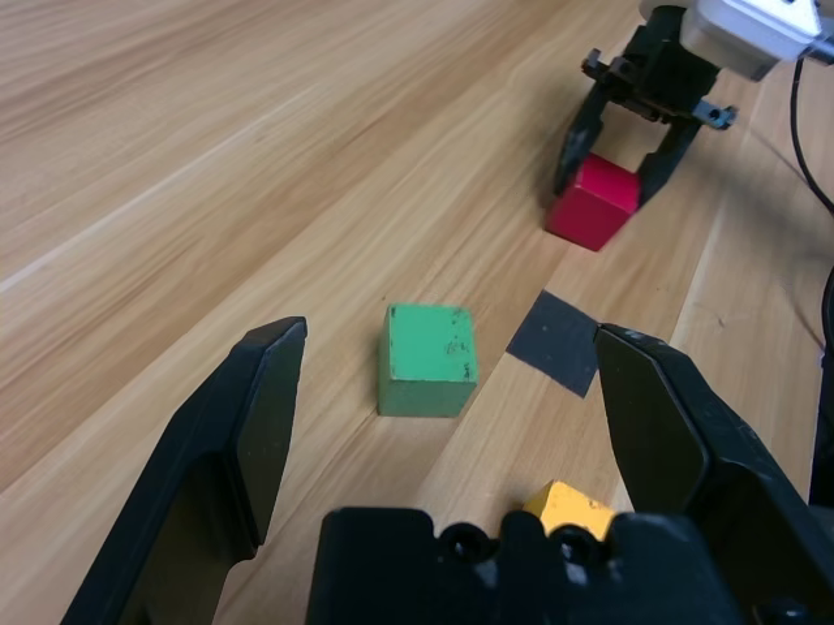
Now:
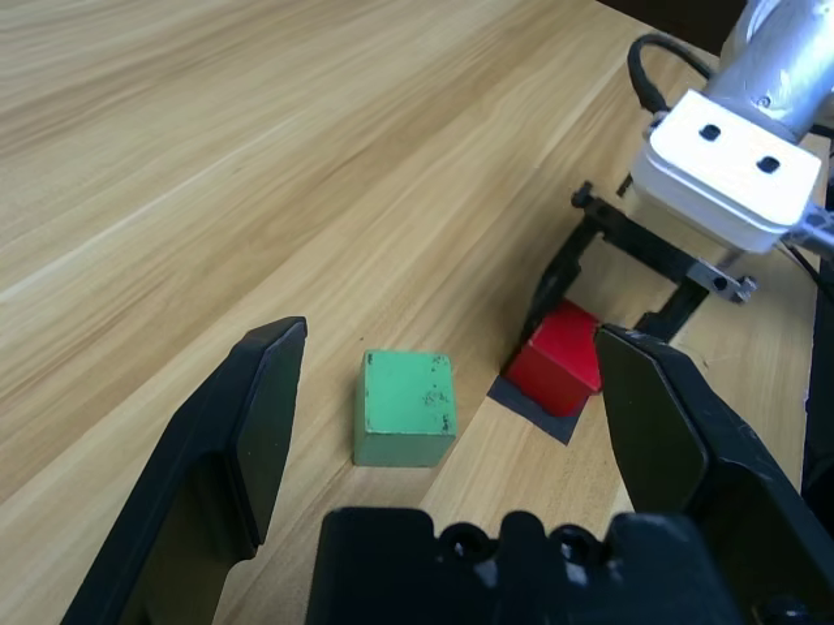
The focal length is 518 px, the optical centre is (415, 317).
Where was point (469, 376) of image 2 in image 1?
[489, 331]
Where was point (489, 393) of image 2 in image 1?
[507, 350]
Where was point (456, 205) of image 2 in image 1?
[473, 170]
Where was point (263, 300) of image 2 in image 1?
[288, 262]
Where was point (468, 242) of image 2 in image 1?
[485, 206]
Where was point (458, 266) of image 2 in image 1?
[475, 229]
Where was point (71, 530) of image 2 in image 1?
[117, 471]
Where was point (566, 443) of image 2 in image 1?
[583, 397]
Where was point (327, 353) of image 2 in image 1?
[351, 311]
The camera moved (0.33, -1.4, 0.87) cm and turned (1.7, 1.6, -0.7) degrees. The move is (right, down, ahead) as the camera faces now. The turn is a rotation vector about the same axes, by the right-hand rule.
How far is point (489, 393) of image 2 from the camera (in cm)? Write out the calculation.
Match in image 1: (507, 350)
Lens distortion: small
Without the rotation = (507, 350) rotated by (-1.7, -1.6, 0.7) degrees = (492, 366)
Disparity in y = 366 - 393 = -27 px
Pixels from centre = 366 - 317 = 49 px
Depth = (focal length * move down - pixels from centre * move ahead) / disparity = (518 * (-1.4) - 49 * 0.87) / (-27) = (-725.2 - 42.63) / (-27) = -767.83 / (-27) = 28.4 cm
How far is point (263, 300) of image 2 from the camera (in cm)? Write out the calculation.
Match in image 1: (288, 262)
Lens distortion: small
Without the rotation = (288, 262) rotated by (-1.7, -1.6, 0.7) degrees = (274, 276)
Disparity in y = 276 - 300 = -24 px
Pixels from centre = 276 - 317 = -41 px
Depth = (focal length * move down - pixels from centre * move ahead) / disparity = (518 * (-1.4) - (-41) * 0.87) / (-24) = (-725.2 - (-35.67)) / (-24) = -689.53 / (-24) = 28.7 cm
